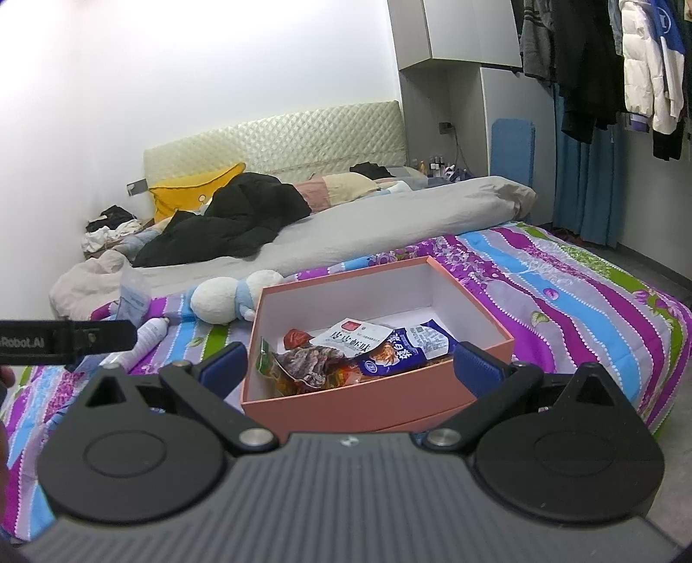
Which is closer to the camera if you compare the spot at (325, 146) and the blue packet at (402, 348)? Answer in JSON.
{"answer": "blue packet at (402, 348)"}

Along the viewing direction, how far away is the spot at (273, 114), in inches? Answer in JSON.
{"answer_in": 77.1}

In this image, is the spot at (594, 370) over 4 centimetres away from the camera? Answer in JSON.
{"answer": true}

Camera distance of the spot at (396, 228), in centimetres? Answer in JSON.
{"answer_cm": 93.3}

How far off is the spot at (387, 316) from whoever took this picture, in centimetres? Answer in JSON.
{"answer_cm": 65.8}

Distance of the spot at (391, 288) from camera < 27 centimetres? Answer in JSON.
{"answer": false}

